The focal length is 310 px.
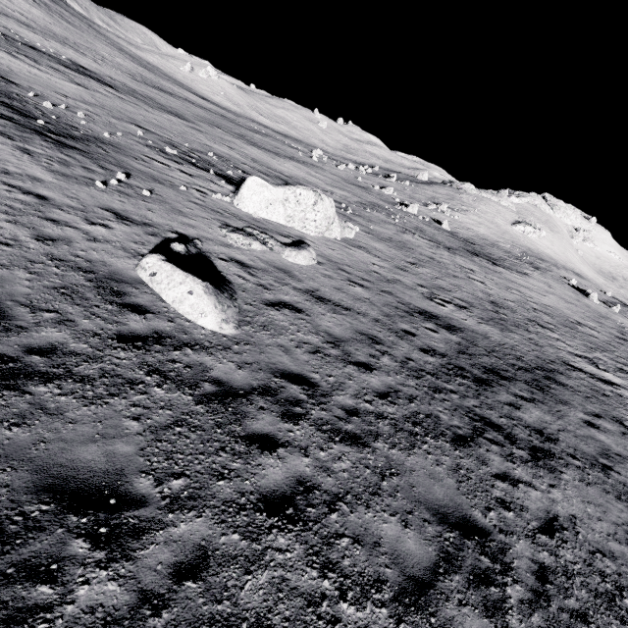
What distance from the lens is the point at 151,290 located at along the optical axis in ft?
25.2

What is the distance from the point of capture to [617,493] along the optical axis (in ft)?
28.5

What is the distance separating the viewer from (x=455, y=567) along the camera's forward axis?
4840 millimetres

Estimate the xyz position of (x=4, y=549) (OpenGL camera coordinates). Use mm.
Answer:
(-3044, -2311, -3088)

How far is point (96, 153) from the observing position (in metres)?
13.9

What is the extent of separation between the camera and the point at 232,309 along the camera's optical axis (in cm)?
820

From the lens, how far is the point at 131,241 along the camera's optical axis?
30.1ft

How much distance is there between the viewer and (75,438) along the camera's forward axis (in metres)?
4.21

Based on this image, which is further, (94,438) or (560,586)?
(560,586)

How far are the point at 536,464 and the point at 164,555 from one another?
8870 mm

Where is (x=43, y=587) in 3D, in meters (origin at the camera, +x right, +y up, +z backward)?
(-2.57, -2.59, -2.98)

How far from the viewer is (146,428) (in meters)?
4.73

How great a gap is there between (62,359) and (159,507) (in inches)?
119

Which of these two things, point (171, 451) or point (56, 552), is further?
point (171, 451)

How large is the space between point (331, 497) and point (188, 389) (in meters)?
3.06

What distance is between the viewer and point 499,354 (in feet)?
47.2

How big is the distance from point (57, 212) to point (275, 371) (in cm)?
779

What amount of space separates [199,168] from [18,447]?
19229 millimetres

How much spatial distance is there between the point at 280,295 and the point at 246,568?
7.39m

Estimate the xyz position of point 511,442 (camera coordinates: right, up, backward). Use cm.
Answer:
(542, -351, -860)

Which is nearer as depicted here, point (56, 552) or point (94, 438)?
point (56, 552)

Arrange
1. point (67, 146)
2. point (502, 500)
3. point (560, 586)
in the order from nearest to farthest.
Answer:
1. point (560, 586)
2. point (502, 500)
3. point (67, 146)

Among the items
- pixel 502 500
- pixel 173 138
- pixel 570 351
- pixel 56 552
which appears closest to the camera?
pixel 56 552
